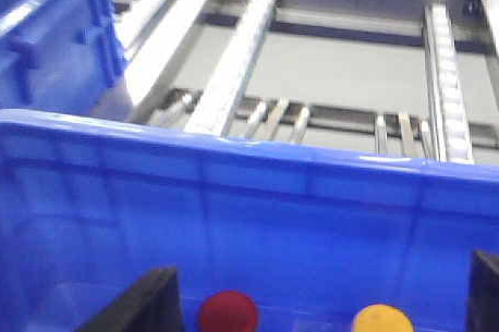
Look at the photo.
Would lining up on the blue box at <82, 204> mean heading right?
nope
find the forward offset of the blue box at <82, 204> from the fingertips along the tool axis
0.238 metres
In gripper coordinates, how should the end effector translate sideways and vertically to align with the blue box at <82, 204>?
0.164 metres left / 0.092 metres down
